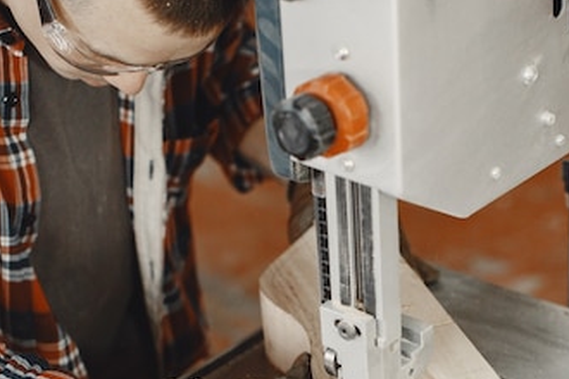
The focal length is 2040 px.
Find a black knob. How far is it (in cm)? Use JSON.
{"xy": [304, 126], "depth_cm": 144.9}
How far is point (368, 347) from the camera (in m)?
1.591
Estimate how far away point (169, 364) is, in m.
2.169
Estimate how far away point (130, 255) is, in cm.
206.1
